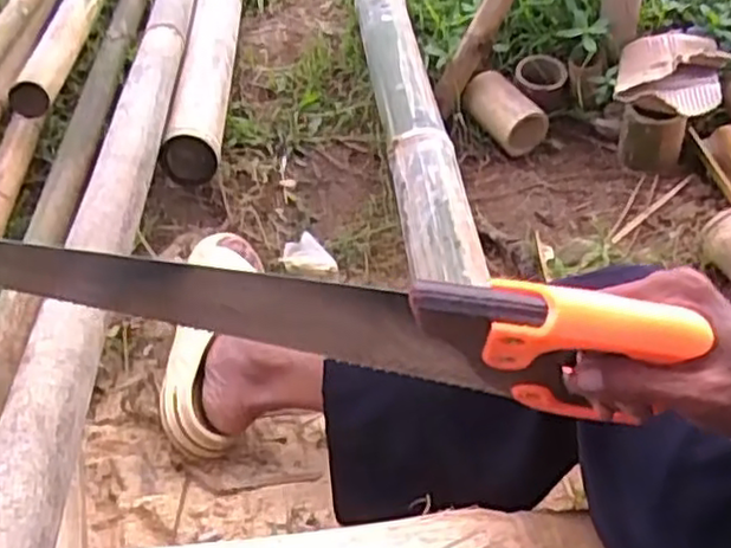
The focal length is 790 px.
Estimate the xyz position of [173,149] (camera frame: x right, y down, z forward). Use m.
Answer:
(-0.256, -0.166, 1.034)

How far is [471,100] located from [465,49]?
77 millimetres

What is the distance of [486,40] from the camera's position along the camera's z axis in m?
1.120

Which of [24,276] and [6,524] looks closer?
[24,276]

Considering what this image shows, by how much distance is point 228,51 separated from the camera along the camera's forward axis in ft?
3.938

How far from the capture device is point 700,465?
499mm

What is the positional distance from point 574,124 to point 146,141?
62.1 centimetres

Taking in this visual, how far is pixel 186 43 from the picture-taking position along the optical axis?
117.4 cm

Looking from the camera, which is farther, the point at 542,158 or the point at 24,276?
the point at 542,158

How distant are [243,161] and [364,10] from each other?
12.83 inches

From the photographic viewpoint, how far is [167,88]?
1.072 meters

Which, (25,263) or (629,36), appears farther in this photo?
(629,36)

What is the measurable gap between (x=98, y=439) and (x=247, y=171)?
1.476 feet

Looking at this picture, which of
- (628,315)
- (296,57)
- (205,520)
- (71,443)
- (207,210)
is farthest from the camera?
(296,57)

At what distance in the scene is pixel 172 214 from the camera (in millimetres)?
1082

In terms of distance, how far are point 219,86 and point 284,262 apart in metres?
0.309

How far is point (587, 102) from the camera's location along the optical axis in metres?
1.127

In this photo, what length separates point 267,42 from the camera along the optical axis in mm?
1294

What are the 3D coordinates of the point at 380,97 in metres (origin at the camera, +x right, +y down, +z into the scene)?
(0.020, -0.246, 1.079)

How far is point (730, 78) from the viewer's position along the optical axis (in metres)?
1.117

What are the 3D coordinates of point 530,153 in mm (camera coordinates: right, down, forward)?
(241, -178, 1144)

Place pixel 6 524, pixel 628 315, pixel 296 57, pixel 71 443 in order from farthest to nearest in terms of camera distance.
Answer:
pixel 296 57, pixel 71 443, pixel 6 524, pixel 628 315

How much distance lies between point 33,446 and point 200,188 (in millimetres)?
568
